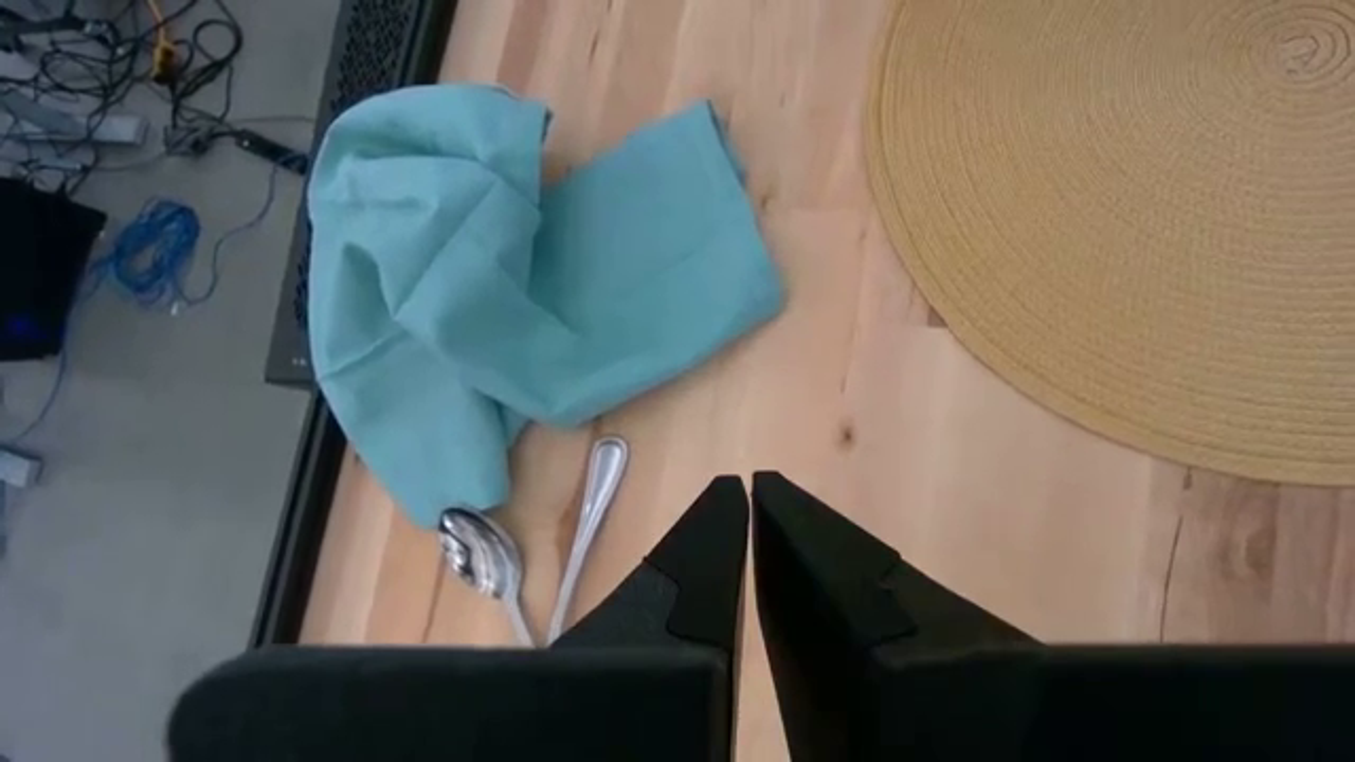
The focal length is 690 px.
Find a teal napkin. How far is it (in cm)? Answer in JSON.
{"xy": [519, 299], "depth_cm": 37.0}
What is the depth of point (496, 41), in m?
0.473
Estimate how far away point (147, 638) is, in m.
1.620
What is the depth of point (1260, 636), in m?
0.266
